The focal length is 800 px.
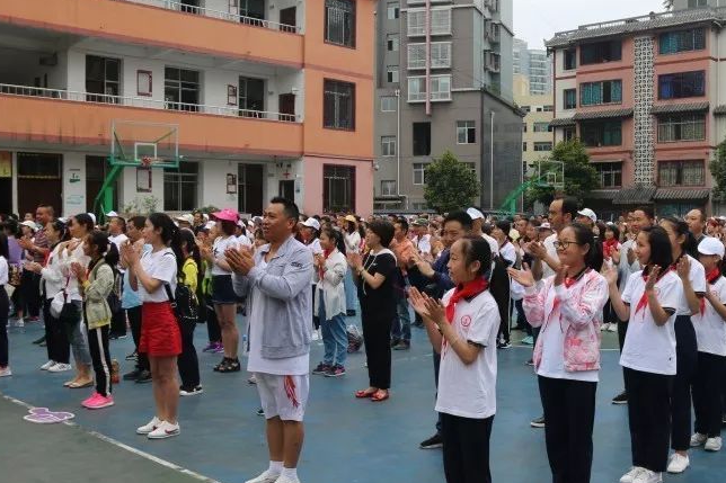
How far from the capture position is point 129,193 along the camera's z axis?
73.7 ft

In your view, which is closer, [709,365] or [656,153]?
[709,365]

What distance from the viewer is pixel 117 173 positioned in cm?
2220

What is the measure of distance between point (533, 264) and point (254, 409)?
2885 mm

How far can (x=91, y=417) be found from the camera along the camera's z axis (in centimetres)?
721

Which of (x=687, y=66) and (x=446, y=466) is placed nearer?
(x=446, y=466)

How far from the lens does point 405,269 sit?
9.02m

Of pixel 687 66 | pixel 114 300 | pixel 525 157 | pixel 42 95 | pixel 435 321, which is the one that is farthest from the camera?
pixel 525 157

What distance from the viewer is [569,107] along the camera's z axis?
44749 mm

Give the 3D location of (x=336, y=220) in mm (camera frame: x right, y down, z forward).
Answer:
(-528, -431, 16316)

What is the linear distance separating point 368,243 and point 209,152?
16207 millimetres

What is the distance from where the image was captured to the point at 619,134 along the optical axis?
42314mm

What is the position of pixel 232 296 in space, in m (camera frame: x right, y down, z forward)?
(-1.45, 0.62, 9.11)

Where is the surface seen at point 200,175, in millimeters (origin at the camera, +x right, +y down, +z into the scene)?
(-4808, -1966, 24189)

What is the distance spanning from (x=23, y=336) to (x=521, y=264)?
288 inches

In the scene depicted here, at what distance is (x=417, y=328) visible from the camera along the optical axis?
1323 cm

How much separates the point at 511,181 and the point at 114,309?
42.0 m

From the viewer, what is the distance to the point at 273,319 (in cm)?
505

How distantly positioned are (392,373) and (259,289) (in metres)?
4.58

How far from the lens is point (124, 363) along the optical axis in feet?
32.5

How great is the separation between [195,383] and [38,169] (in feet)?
48.8

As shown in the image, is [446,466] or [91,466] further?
[91,466]

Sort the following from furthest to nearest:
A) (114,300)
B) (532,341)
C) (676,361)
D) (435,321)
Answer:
1. (532,341)
2. (114,300)
3. (676,361)
4. (435,321)
